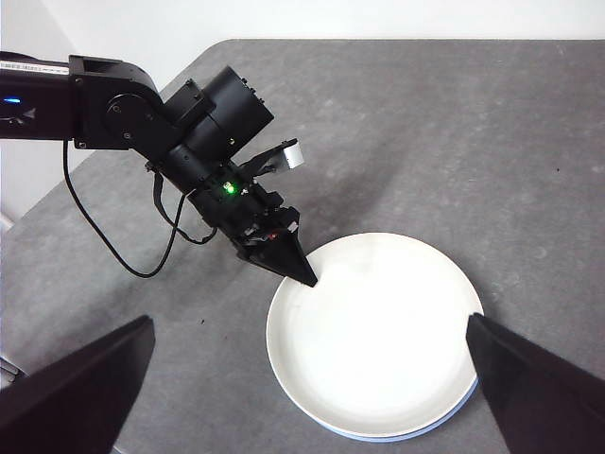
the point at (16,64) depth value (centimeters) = 30.4
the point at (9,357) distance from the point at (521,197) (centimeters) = 66.6
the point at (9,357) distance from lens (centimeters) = 55.2
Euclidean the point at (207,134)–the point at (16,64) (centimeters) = 14.1
